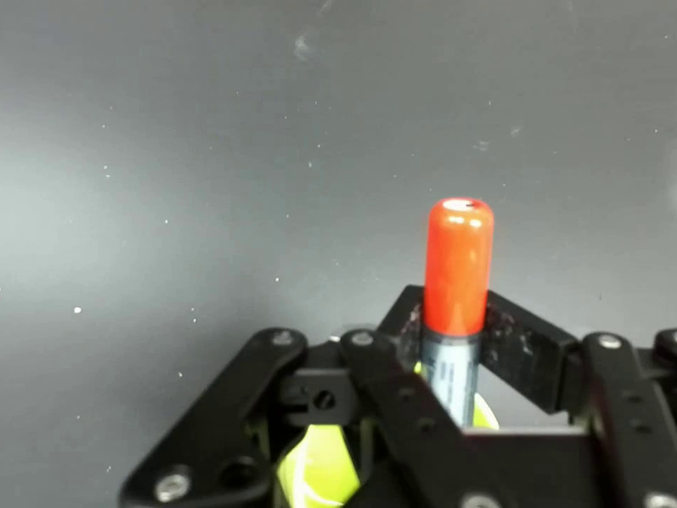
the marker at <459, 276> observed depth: 14.1 centimeters
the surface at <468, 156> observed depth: 32.9 centimeters
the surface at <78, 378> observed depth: 25.9 centimeters
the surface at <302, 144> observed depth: 30.4 centimeters
